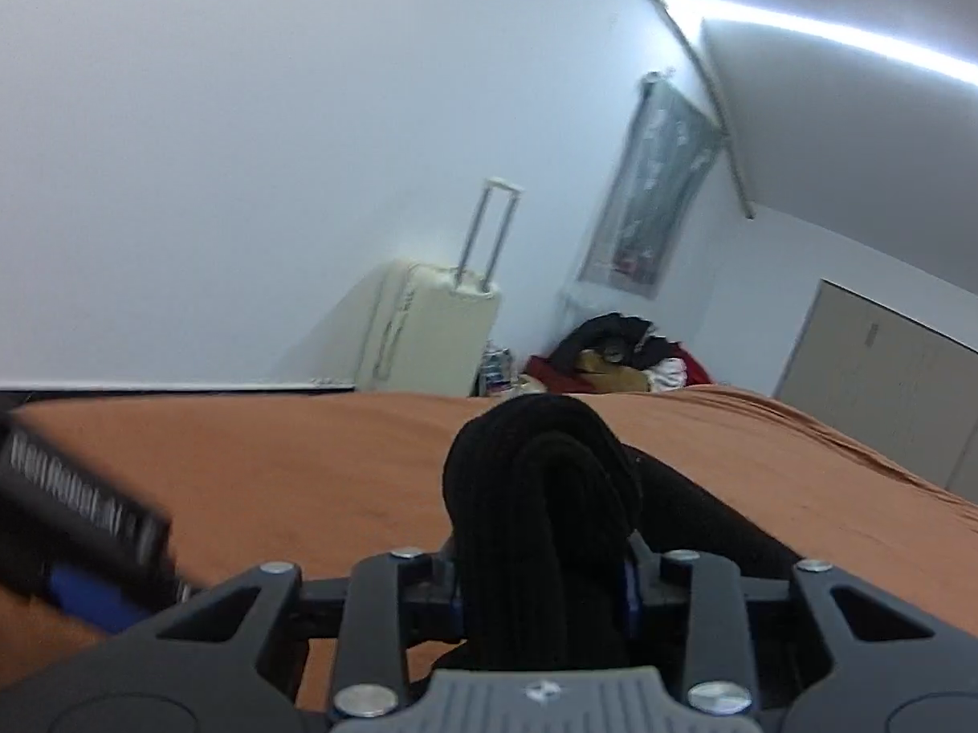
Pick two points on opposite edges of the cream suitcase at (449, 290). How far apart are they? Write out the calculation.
Actual span ~ 38.9 cm
Edge pixels: (387, 271), (498, 306)
Apparent span = sqrt((498 - 387)**2 + (306 - 271)**2) = 116 px
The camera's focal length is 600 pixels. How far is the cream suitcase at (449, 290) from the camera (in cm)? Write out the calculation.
Depth = focal length * actual span / apparent span = 600 * 38.9 / 116 = 201.2 cm
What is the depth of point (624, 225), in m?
2.771
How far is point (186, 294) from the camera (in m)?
1.339
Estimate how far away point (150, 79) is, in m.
0.993
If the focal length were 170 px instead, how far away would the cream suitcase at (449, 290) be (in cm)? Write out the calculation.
Depth = focal length * actual span / apparent span = 170 * 38.9 / 116 = 57.0 cm
